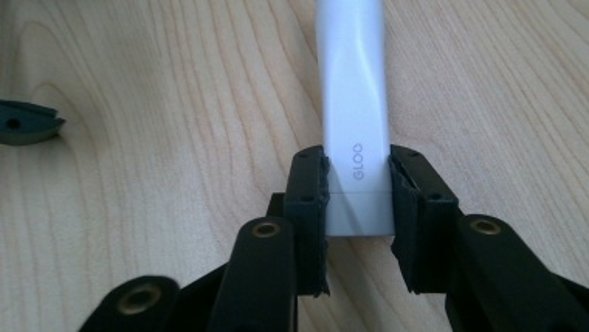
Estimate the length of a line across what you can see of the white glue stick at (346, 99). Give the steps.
Real span ≈ 1.7 cm
Opposite edges: (322, 100), (384, 98)
Apparent span = √((384 − 322)² + (100 − 98)²) = 62 px
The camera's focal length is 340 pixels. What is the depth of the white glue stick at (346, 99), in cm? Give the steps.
Distance from the camera = focal length × real span ÷ apparent span = 340 × 1.7 ÷ 62 = 9.3 cm
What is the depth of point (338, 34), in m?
0.09
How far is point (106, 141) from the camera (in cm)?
12.0
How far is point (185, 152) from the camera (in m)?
0.12
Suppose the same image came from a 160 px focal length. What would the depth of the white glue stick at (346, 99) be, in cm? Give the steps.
Distance from the camera = focal length × real span ÷ apparent span = 160 × 1.7 ÷ 62 = 4.4 cm
